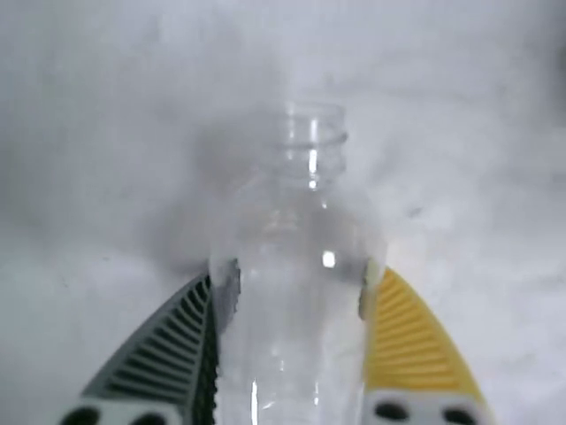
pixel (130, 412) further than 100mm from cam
No.
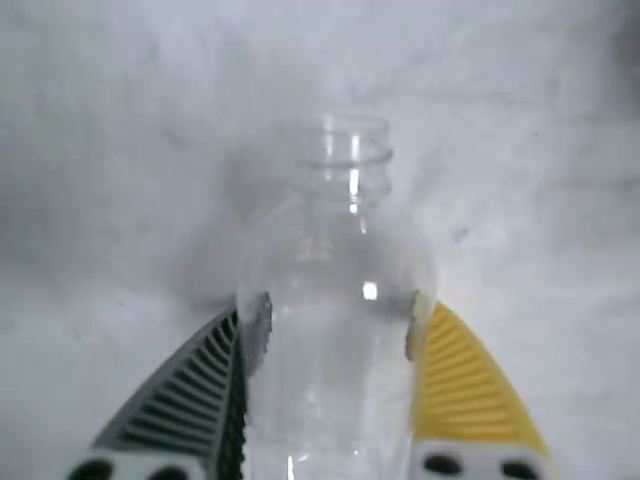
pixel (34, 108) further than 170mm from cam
No.
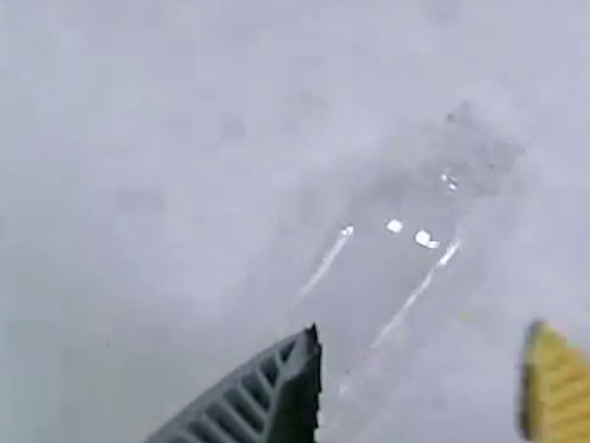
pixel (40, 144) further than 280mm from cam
No.
